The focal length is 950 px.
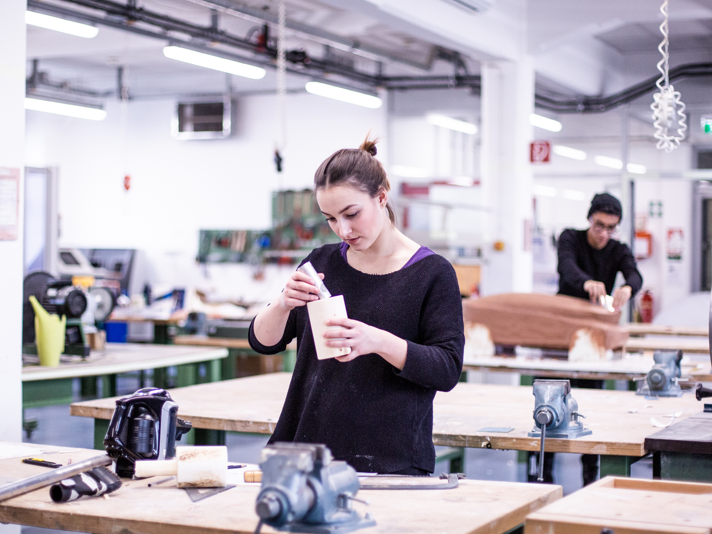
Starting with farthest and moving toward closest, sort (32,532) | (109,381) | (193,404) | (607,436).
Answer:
(109,381) → (32,532) → (193,404) → (607,436)

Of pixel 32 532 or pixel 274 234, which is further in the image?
pixel 274 234

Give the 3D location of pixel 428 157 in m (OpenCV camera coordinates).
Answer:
(1.00, -1.52, 13.24)

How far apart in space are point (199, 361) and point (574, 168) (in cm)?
1070

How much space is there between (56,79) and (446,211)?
606cm

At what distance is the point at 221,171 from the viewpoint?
1298cm

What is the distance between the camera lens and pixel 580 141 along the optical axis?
1392 cm

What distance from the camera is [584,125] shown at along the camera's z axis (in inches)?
546

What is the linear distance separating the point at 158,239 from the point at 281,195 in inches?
85.5

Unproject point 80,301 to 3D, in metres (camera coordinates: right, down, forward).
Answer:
(-1.47, 0.18, 5.04)

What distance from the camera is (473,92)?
11627 mm

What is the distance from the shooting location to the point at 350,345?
1.99m

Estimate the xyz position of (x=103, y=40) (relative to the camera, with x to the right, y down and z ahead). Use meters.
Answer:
(-2.72, -2.44, 10.21)

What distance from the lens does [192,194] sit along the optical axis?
13141 millimetres

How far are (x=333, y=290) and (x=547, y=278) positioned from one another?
40.2 ft

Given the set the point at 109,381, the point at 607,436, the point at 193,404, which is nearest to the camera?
the point at 607,436

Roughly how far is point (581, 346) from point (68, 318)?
2.87m

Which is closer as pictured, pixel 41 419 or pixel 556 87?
pixel 41 419

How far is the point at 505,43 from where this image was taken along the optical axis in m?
8.83

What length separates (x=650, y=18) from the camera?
8769 millimetres

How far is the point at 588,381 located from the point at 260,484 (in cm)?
357

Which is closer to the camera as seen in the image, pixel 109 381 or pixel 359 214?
pixel 359 214

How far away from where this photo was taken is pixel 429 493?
2.05 metres
